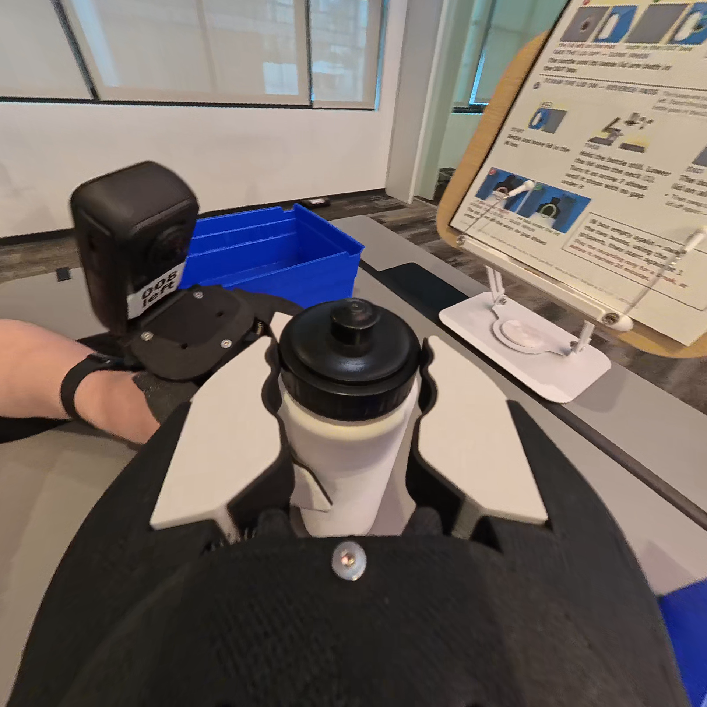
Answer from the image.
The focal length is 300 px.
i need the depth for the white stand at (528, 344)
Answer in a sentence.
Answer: It's about 451 millimeters away.
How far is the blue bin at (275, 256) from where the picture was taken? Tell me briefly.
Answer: Roughly 586 millimeters from the viewpoint.
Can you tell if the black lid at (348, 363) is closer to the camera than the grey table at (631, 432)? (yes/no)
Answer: yes
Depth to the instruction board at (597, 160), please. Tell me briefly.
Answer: Somewhere near 297 millimeters.
